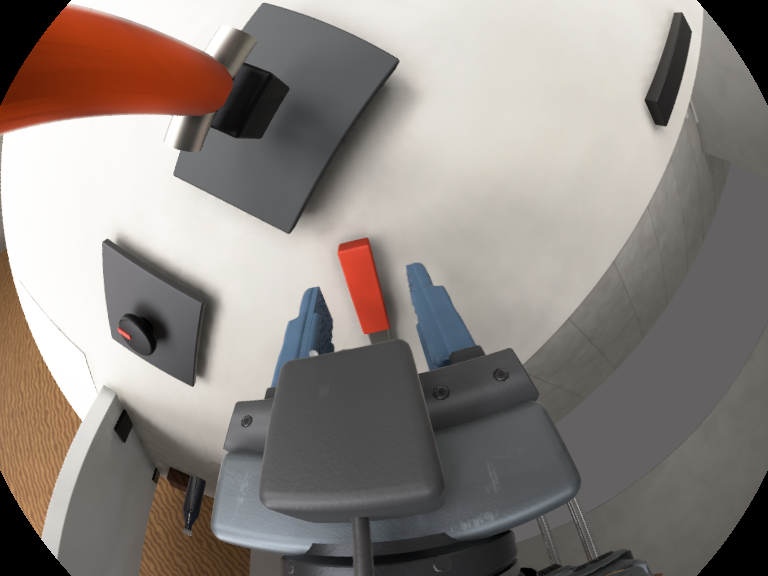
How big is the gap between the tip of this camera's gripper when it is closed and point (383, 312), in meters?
0.054

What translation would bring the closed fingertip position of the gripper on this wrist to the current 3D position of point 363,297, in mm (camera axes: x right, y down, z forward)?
(-6, 4, 41)

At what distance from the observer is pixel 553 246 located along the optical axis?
21.3 cm

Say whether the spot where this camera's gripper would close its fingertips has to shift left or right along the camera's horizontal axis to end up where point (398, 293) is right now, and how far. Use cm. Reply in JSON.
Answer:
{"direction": "right", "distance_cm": 2.3}

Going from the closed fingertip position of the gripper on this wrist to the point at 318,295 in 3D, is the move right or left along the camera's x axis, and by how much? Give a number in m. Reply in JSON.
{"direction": "left", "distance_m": 0.027}

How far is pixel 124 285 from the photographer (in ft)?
0.535

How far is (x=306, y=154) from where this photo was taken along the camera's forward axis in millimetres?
130

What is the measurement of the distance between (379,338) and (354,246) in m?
0.091

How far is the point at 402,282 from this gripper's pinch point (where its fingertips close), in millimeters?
65

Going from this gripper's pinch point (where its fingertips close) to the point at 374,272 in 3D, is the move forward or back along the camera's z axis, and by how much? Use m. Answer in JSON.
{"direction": "forward", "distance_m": 0.031}

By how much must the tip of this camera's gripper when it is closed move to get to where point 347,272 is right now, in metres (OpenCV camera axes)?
(-0.016, -0.015, 0.029)

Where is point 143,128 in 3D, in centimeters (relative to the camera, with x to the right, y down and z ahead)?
(-20.0, -13.2, 11.4)

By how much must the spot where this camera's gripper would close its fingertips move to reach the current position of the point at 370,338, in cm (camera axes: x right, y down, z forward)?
(-0.2, 4.2, 6.9)

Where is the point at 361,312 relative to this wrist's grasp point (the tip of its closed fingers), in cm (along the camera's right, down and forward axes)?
(-0.8, 1.6, 4.8)

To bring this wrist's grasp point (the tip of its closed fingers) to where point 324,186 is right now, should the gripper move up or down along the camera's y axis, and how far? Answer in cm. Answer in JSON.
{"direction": "up", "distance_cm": 7.6}

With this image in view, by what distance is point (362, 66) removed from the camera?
106 millimetres

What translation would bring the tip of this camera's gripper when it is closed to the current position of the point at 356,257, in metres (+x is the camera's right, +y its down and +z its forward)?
(-0.009, -0.026, 0.023)

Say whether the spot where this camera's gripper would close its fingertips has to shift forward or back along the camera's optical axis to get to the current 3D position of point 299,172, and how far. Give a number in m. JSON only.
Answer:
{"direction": "back", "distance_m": 0.022}

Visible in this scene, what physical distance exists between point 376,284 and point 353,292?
0.062ft
